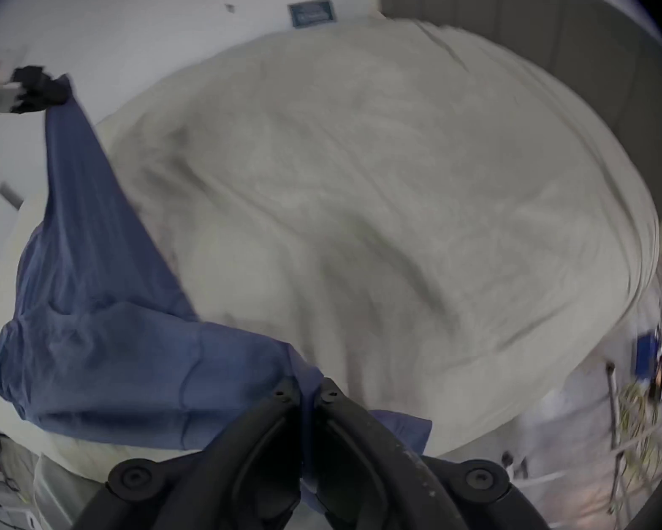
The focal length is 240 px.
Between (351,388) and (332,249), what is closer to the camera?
(351,388)

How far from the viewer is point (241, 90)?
282 millimetres

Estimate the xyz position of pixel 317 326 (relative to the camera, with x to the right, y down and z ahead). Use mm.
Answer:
(-8, 36, 136)

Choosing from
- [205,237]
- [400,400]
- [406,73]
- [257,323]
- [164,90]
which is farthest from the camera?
[164,90]

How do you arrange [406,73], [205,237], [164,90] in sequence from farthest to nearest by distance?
[164,90] > [406,73] > [205,237]

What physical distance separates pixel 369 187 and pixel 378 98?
5.78 inches

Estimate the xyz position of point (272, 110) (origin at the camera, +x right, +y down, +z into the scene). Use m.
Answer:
(-0.065, -0.180, 0.237)

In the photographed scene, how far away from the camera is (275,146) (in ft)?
0.673

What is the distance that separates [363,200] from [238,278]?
103mm

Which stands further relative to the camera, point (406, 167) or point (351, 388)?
point (406, 167)

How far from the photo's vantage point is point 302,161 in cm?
19.3

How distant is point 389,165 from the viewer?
18.5 cm

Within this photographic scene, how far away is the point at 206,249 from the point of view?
6.45 inches

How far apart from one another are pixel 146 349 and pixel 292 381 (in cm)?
11.7

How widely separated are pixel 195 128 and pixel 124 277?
21.0 cm

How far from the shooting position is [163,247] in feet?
0.555

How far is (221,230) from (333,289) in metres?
0.097

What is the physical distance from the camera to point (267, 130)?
0.219 m

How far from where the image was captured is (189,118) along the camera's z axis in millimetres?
265

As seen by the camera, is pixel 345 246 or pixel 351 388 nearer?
pixel 351 388

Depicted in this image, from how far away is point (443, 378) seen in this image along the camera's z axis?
12.0cm

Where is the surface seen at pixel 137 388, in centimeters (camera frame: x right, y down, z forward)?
(-13.7, 8.7, 11.7)

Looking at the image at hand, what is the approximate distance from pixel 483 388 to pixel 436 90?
330 millimetres
